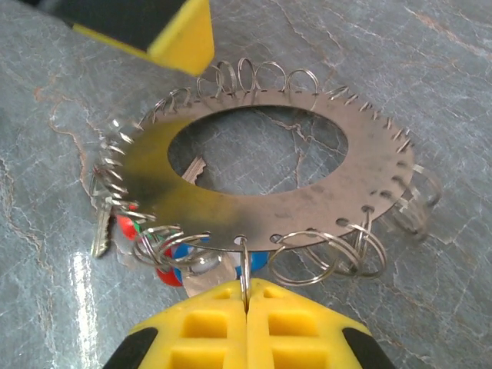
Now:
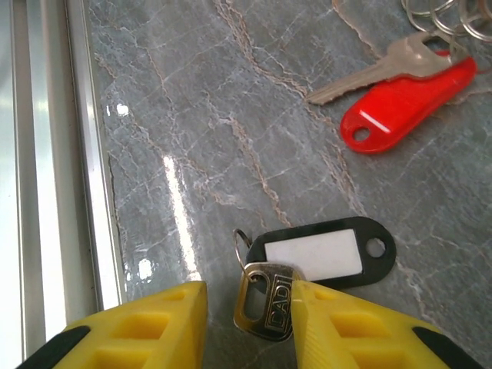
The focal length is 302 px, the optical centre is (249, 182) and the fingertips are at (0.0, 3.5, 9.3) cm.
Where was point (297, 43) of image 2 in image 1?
[47, 205]
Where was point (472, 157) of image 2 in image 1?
[140, 296]
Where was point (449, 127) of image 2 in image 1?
[131, 273]
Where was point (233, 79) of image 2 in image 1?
out of view
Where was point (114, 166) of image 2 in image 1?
out of view
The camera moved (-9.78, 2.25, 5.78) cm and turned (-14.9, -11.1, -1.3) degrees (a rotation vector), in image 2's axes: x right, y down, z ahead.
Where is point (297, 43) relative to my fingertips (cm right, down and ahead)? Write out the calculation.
Same point in image 1: (47, 205)
Lens distortion: small
Corrected for the turn = (47, 205) rotated by (14.9, 11.1, 1.3) degrees = (121, 124)
Parallax in x = 121 - 297 = -176 px
Pixels from centre = 121 - 249 = -128 px
Depth = (focal length × move right - pixels from centre × move ahead) / parallax = (302 × (-9.78) - (-128) × 5.78) / (-176) = (-2953.56 - (-739.84)) / (-176) = -2213.72 / (-176) = 12.6 cm
Right of the camera = (x - centre x) × depth / focal length = (297 - 249) × 12.6 / 302 = 2.0 cm
Down from the camera = (y - centre y) × depth / focal length = (43 - 182) × 12.6 / 302 = -5.8 cm
From the fingertips = (right, down, depth) - fingertips = (2.0, -5.8, 12.6) - (0.0, 3.5, 9.3) = (2.0, -9.3, 3.3) cm
If I closed now, would that point be between the fingertips? no
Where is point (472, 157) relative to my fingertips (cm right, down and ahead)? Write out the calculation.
Same point in image 1: (140, 296)
Lens distortion: small
Corrected for the turn = (140, 296) rotated by (14.9, 11.1, 1.3) degrees = (206, 208)
Parallax in x = 206 - 472 = -266 px
Pixels from centre = 206 - 249 = -43 px
Depth = (focal length × move right - pixels from centre × move ahead) / parallax = (302 × (-9.78) - (-43) × 5.78) / (-266) = (-2953.56 - (-248.54)) / (-266) = -2705.02 / (-266) = 10.2 cm
Right of the camera ≈ 7.7 cm
Down from the camera ≈ -0.9 cm
From the fingertips = (right, down, depth) - fingertips = (7.7, -0.9, 10.2) - (0.0, 3.5, 9.3) = (7.7, -4.4, 0.9) cm
If I closed now, would that point be between the fingertips? no
